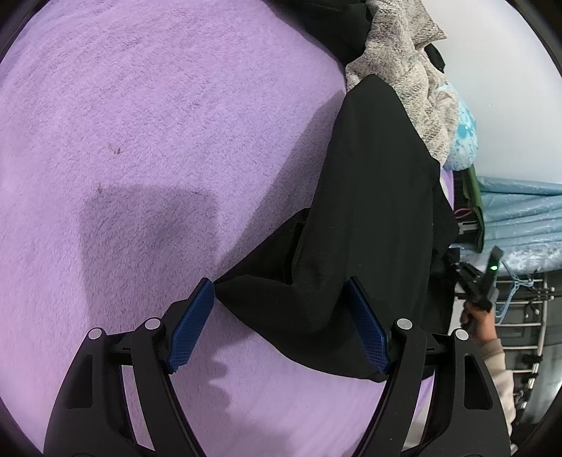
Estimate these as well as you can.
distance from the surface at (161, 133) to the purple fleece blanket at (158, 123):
0.3in
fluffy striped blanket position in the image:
can't see any fluffy striped blanket
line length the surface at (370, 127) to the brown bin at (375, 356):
brown bin not visible
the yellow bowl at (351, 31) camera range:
not in frame
